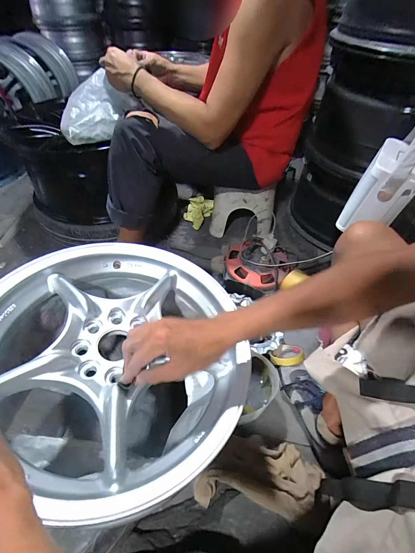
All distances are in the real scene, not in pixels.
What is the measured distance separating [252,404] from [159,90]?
0.760 meters

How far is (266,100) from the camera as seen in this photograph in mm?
642

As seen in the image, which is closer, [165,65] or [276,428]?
[276,428]

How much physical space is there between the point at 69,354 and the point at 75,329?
42mm

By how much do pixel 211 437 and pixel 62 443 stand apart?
0.850 feet

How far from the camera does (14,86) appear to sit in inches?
48.61

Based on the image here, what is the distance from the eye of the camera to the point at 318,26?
0.691m

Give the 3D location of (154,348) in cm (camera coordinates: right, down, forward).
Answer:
(-6.5, 8.9, 33.4)

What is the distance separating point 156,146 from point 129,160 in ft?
0.246

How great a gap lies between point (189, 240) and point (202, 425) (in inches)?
29.64

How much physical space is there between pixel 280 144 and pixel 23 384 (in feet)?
2.597

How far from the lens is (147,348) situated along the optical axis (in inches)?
13.24

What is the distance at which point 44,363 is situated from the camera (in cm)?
35.5

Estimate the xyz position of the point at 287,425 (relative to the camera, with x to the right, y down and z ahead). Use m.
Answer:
(0.192, 0.358, 0.646)

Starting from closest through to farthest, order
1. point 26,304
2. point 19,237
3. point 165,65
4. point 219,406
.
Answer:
point 219,406
point 26,304
point 165,65
point 19,237

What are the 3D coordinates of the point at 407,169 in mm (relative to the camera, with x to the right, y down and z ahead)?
(376, -201, 508)

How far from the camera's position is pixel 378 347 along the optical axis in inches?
17.15

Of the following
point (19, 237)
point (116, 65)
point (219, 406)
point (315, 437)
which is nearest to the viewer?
point (219, 406)

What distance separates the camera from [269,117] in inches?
26.85

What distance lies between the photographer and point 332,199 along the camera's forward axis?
0.883 m

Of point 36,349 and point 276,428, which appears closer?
point 36,349

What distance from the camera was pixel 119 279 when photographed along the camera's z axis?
547 mm
